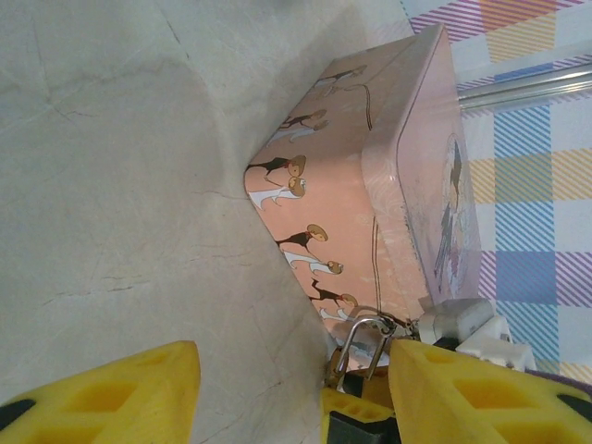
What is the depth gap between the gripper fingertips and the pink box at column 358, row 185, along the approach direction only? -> 85 millimeters
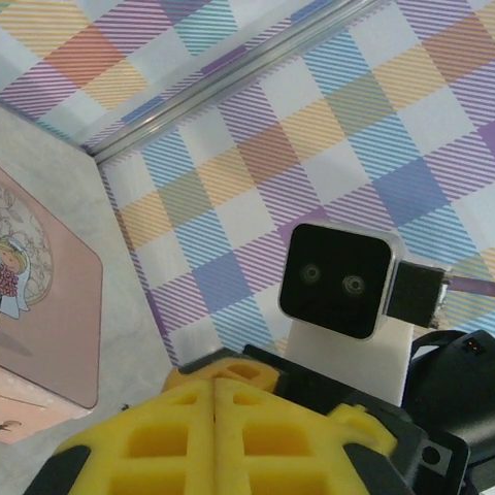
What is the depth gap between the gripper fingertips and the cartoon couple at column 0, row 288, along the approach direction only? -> 179 millimeters
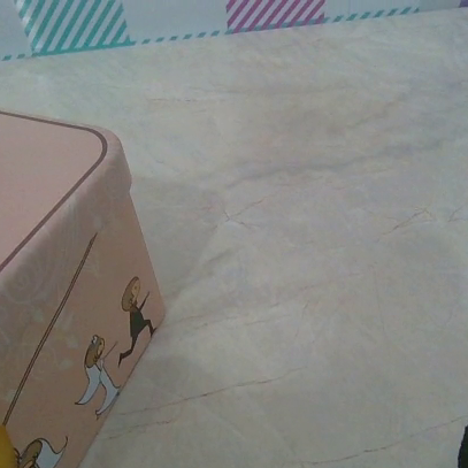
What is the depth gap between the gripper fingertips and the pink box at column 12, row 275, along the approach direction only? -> 25 millimeters
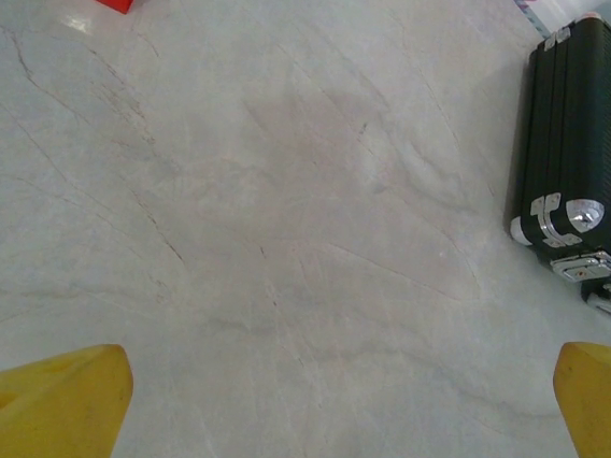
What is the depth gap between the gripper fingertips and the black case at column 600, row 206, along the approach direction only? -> 165 millimeters
